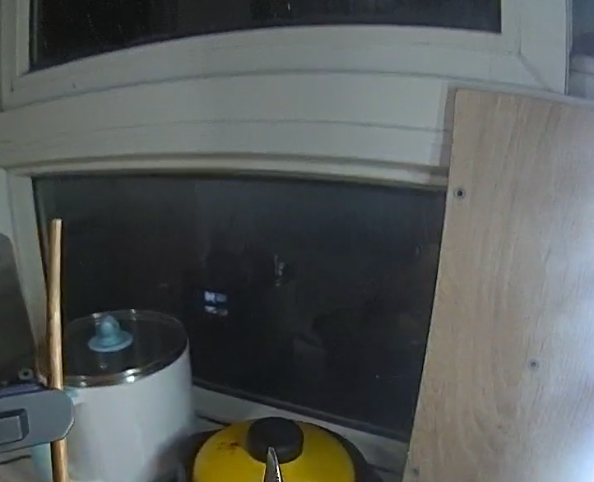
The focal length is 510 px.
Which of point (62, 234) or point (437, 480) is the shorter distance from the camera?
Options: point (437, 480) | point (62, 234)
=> point (437, 480)
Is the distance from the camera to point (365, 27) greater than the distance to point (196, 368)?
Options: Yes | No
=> No
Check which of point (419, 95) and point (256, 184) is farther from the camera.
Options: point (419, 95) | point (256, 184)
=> point (256, 184)
